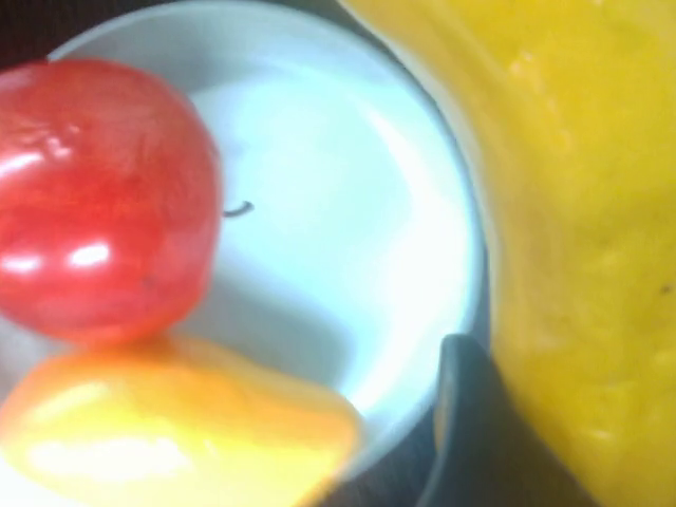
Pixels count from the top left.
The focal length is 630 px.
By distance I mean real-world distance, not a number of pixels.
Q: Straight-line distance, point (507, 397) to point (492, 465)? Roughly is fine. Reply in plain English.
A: Going straight from point (507, 397) to point (492, 465) covers 2cm.
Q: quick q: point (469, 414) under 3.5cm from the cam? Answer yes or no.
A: no
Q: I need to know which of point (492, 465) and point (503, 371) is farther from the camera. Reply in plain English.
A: Of the two, point (492, 465) and point (503, 371), the farther is point (503, 371).
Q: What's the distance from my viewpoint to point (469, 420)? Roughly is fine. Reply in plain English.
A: The camera sees point (469, 420) at a depth of 8cm.
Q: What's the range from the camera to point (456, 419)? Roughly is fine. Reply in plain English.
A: The depth of point (456, 419) is 9cm.
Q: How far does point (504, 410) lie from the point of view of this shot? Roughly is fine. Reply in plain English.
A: From the lens, point (504, 410) is about 9cm away.
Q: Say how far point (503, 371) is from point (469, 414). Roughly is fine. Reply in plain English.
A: The distance separating point (503, 371) and point (469, 414) is roughly 2cm.
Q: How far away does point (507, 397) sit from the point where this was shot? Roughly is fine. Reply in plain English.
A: From the viewpoint of this photo, point (507, 397) is 9cm away.
